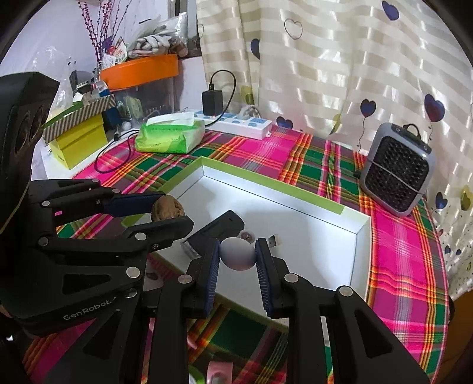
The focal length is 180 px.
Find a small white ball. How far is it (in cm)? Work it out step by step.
Pixel: (237, 258)
Endpoints: (237, 237), (237, 271)
Size in pixels = 271 - 237 = 34 px
True size ≈ 2.2 cm
Depth = focal length · true size / size in pixels = 180 · 2.2 / 34 = 11.6 cm
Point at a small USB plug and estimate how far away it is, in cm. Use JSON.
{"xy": [273, 240], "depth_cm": 17.4}
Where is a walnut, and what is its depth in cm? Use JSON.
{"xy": [168, 210], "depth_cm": 13.2}
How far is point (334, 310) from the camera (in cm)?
6.0
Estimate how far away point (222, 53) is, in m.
0.363
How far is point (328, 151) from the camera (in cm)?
36.3
